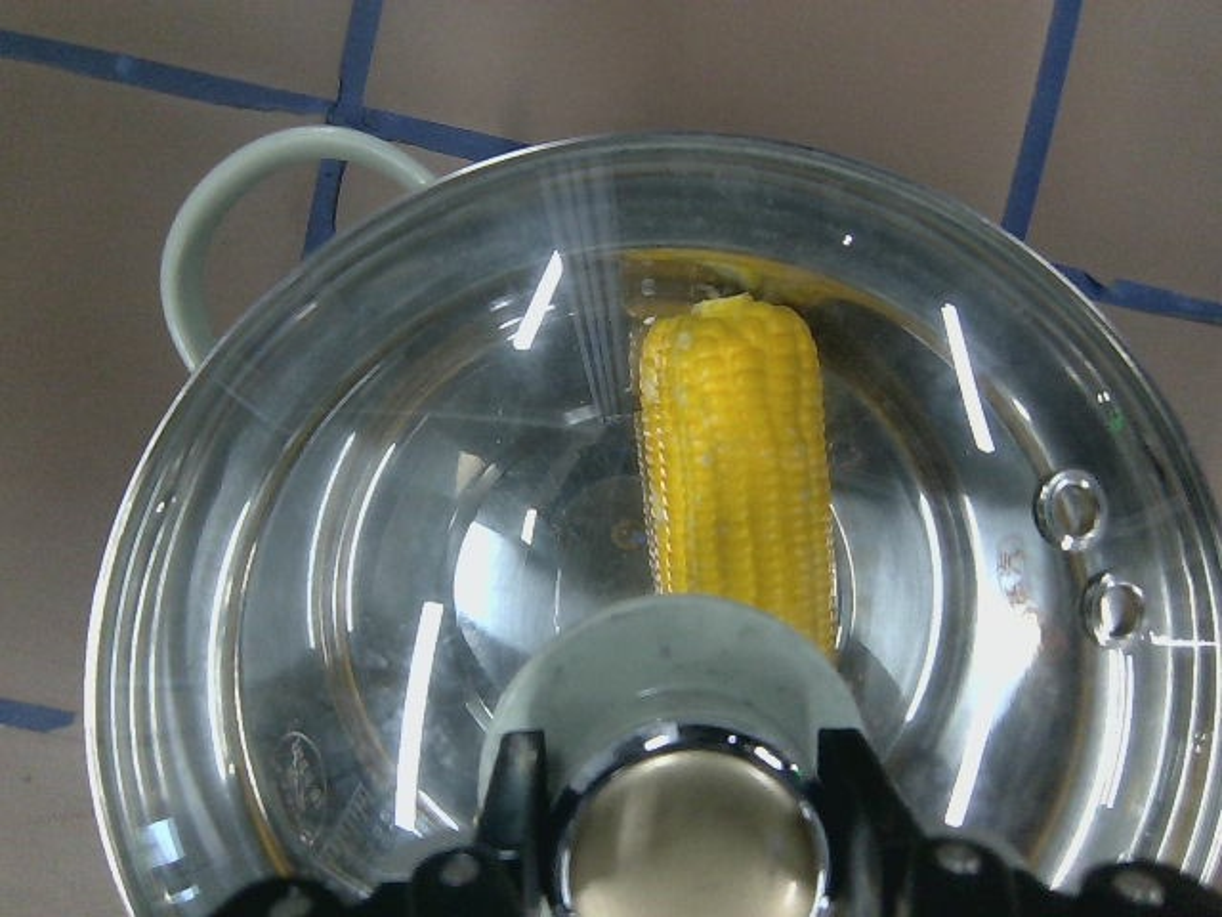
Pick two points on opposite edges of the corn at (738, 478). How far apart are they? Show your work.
Physical size ≈ 4.9 cm
Opposite edges: (644, 486), (824, 471)
Size in pixels = √((824 - 644)² + (486 - 471)²) = 181 px
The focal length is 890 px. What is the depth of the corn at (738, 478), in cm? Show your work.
Depth = focal length × physical size / size in pixels = 890 × 4.9 / 181 = 24.1 cm
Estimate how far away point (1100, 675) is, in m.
0.215
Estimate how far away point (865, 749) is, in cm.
14.4
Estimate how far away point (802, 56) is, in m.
0.314
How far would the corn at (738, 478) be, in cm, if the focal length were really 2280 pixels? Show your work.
Depth = focal length × physical size / size in pixels = 2280 × 4.9 / 181 = 61.7 cm
